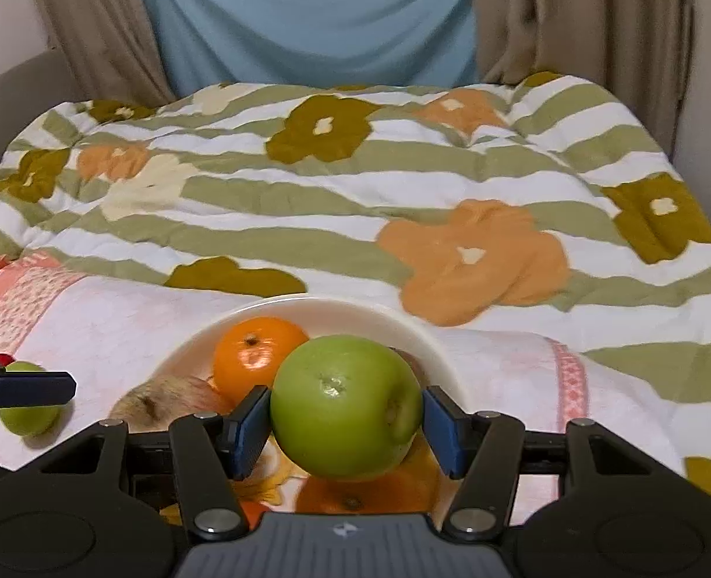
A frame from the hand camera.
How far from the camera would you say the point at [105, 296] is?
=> About 14.3 inches.
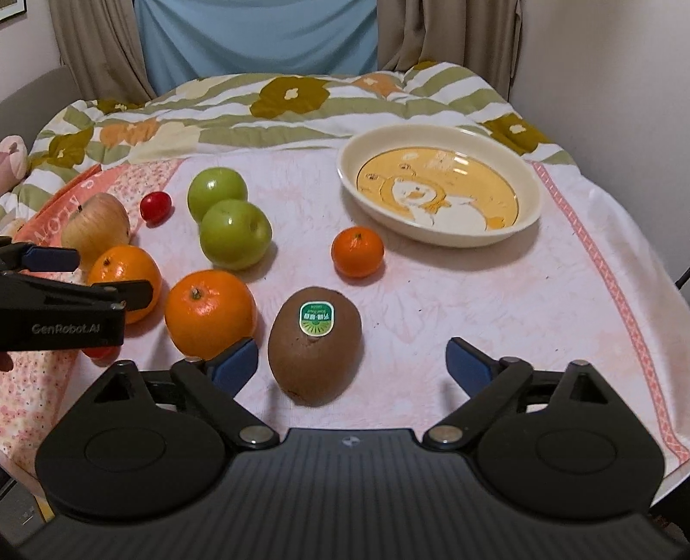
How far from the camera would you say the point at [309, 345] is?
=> About 6.3 inches.
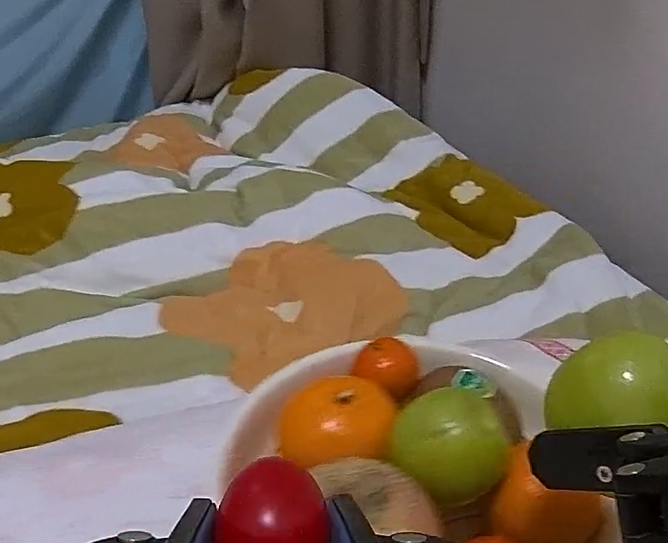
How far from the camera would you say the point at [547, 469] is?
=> About 7.2 inches.
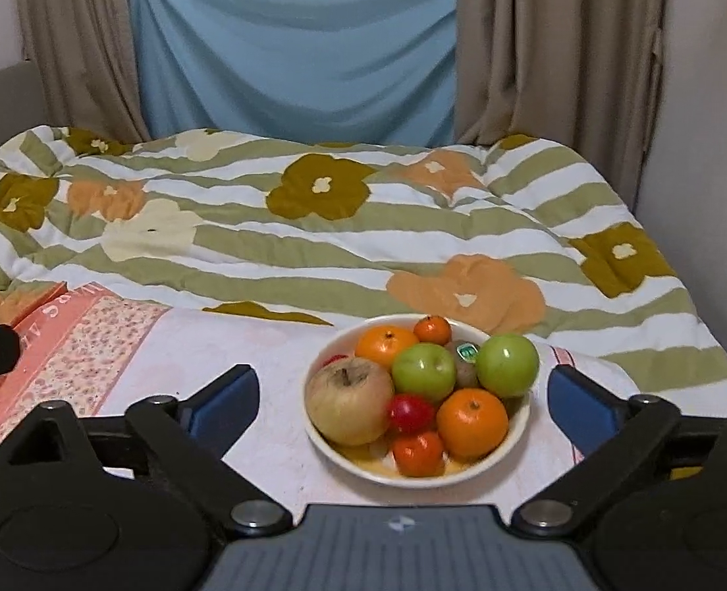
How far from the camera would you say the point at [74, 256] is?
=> About 39.4 inches.
